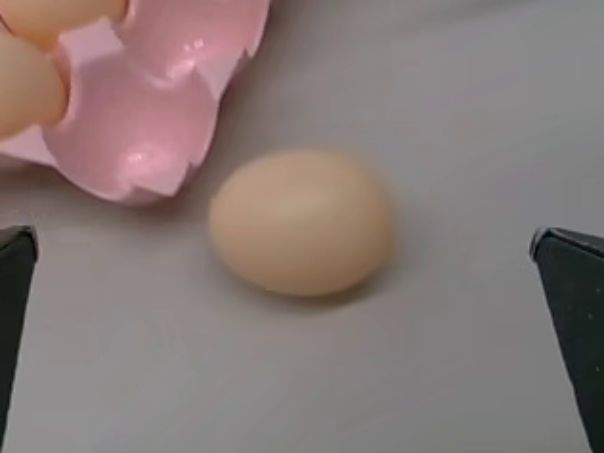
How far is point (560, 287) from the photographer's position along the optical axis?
102mm

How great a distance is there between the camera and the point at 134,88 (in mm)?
233

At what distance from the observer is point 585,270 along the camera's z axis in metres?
0.096

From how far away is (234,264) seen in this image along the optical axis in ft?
0.624

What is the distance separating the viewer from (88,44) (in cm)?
22.6

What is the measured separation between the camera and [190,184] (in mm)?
237

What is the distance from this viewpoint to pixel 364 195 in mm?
189
